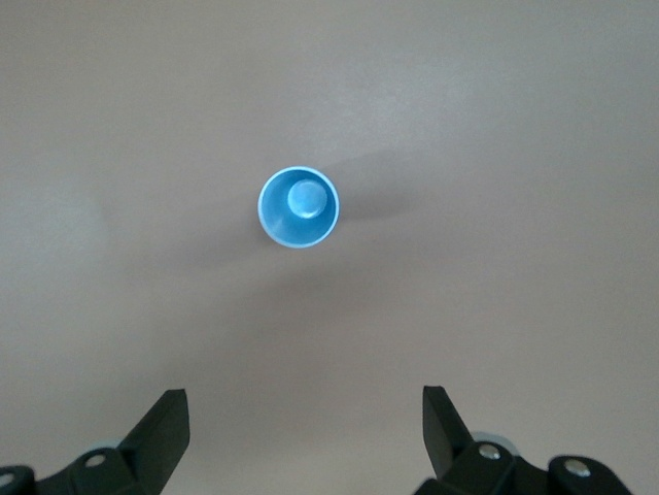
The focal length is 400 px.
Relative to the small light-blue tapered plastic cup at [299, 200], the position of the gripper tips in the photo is lower.
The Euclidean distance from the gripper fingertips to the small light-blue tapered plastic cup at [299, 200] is 34.3 centimetres.
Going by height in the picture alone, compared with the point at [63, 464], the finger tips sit higher.
